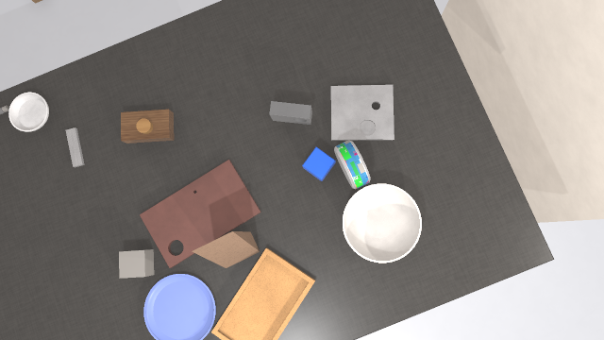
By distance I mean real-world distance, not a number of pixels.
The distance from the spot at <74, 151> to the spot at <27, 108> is 13.4 cm.
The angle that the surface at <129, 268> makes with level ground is 0 degrees.
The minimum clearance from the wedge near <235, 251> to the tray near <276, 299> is 0.8 cm.
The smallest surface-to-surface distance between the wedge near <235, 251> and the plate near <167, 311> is 4.6 cm.
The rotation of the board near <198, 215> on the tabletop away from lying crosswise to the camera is 32 degrees.
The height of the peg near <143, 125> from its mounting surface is 1.3 cm.
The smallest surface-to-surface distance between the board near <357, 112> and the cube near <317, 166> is 3.1 cm.
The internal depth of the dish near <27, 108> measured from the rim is 1.6 cm.
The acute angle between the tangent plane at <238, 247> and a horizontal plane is 77 degrees.
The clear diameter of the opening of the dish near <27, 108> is 7.3 cm.
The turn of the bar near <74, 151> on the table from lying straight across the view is 76 degrees.
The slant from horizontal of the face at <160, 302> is 0 degrees.
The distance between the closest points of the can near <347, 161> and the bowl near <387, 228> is 0.6 cm.
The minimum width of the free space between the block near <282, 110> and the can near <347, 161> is 6.8 cm.
